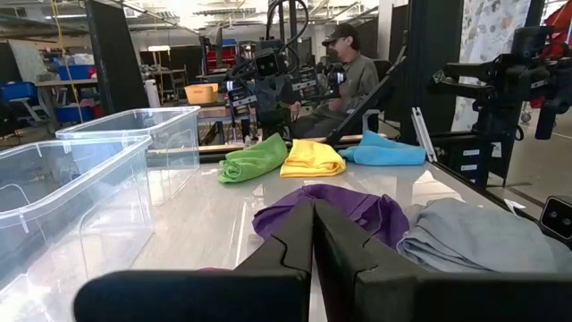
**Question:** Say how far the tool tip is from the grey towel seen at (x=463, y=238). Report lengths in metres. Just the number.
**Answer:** 0.319

